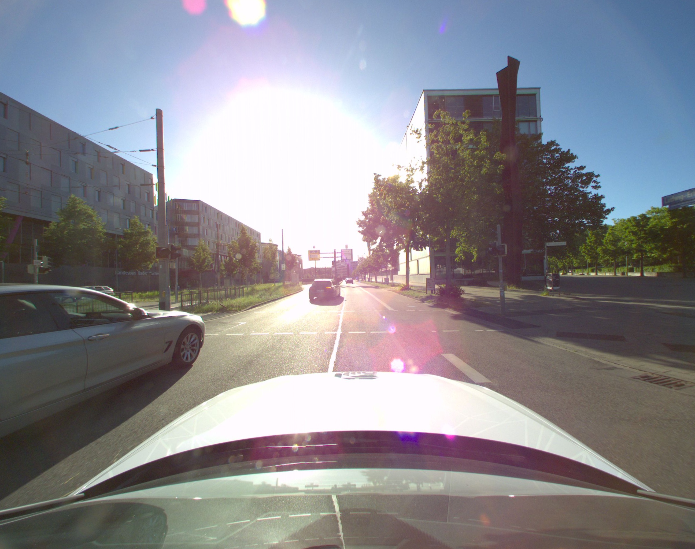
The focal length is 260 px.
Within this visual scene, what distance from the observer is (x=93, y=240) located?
35202 millimetres

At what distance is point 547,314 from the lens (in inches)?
382

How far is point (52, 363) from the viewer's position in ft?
8.41

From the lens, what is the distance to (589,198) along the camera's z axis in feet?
80.0

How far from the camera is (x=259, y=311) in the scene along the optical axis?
1248 centimetres

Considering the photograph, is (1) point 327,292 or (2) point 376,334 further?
(1) point 327,292

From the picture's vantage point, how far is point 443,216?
1438 cm

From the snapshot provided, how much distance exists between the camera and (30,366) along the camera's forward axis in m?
2.39

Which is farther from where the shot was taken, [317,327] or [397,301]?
[397,301]

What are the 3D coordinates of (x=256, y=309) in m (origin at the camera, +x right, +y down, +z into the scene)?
(-4.87, 1.85, 13.24)

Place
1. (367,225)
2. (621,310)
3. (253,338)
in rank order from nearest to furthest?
(253,338) < (621,310) < (367,225)

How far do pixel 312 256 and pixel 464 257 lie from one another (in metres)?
34.3

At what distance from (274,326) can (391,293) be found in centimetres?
1594

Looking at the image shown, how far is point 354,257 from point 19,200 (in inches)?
2046

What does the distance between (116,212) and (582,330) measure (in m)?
72.3

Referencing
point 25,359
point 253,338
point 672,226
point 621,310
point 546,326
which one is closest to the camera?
point 25,359

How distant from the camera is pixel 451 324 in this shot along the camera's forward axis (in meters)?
8.64

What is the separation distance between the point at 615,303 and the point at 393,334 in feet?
36.1

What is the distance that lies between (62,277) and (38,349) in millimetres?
59771

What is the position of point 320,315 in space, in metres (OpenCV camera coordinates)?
(-1.36, 1.77, 10.88)

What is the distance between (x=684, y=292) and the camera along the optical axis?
13.7 metres

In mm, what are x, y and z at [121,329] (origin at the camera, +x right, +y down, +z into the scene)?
(-2998, 729, 3372)
